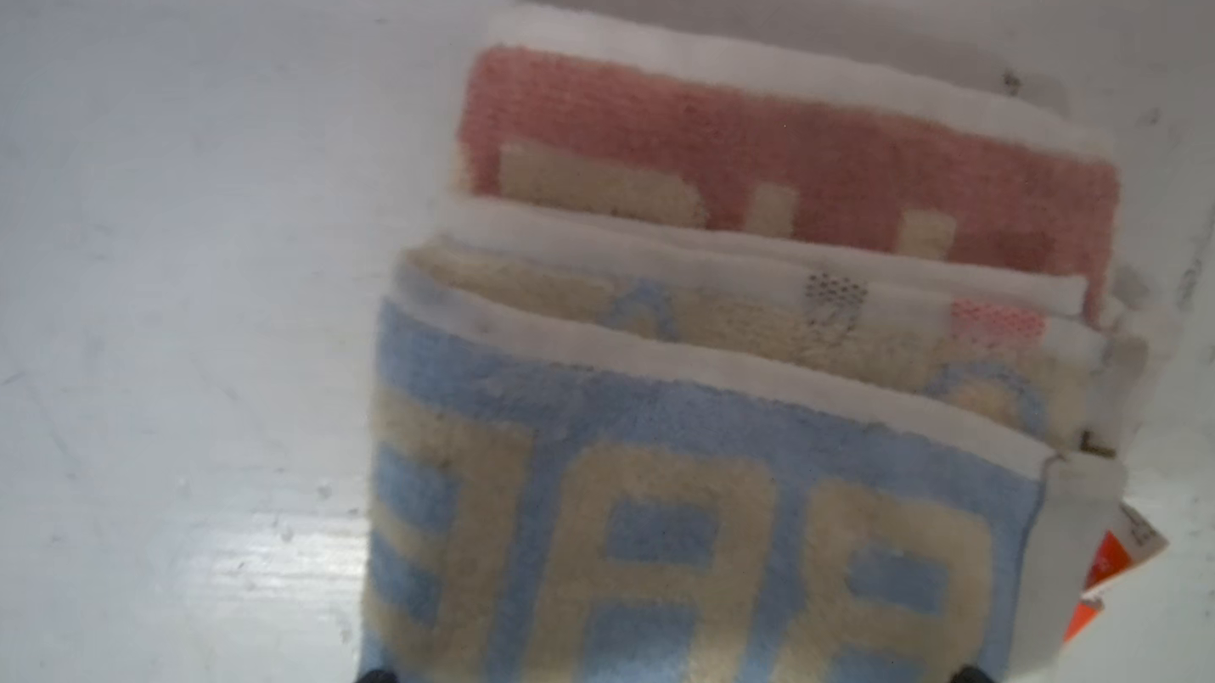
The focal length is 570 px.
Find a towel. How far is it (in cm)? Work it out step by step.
Position in the image: (619, 119)
Edge pixels: (468, 86), (1114, 219)
Span in pixels = sqrt((1114 - 468)^2 + (219 - 86)^2) = 660 px
Real span ≈ 11.6 cm
Distance from the camera = focal length * real span / span in pixels = 570 * 11.6 / 660 = 10.0 cm
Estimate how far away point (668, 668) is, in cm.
9.3
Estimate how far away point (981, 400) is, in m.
0.098
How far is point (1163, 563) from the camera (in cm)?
14.0
